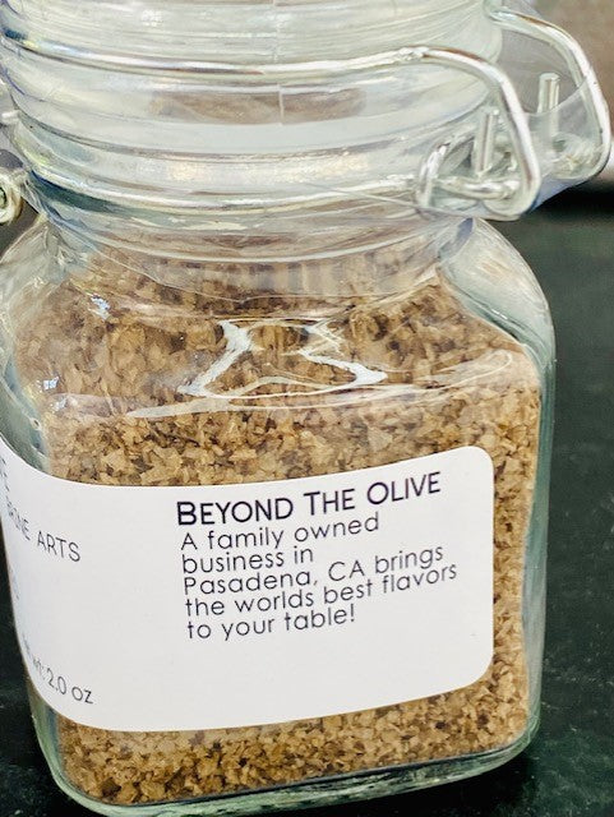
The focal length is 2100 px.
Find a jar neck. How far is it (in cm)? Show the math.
Location: (263, 259)
Opposite edges: (52, 255), (462, 244)
Apparent span = sqrt((462 - 52)^2 + (255 - 244)^2) = 410 px
Actual span ≈ 4.1 cm
Depth = focal length * actual span / apparent span = 2100 * 4.1 / 410 = 21.0 cm
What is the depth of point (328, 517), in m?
0.21
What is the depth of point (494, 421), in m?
0.21
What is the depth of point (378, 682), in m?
0.22
